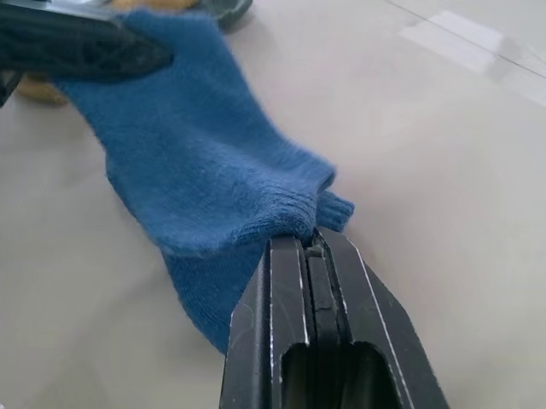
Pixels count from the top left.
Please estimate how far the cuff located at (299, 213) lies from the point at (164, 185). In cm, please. About 6.8 cm
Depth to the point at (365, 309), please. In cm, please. About 6.2 cm
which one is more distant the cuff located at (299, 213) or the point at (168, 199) The point at (168, 199)
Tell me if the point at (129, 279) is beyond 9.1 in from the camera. No
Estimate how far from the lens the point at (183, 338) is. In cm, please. About 13.9 cm
